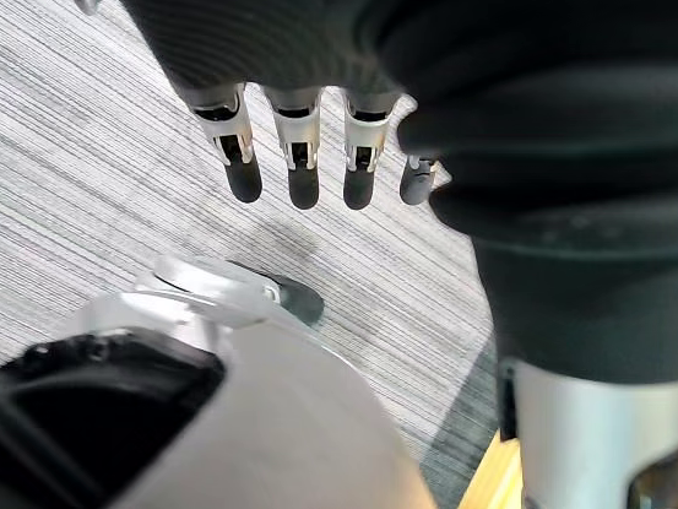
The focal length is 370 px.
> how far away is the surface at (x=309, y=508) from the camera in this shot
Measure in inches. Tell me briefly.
Approximately 4.3 in.
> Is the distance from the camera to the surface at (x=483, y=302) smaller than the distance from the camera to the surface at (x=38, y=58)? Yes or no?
no
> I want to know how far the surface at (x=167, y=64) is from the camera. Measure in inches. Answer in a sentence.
It's 3.5 in away.
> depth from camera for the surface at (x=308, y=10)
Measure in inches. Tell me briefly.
2.5 in, roughly.
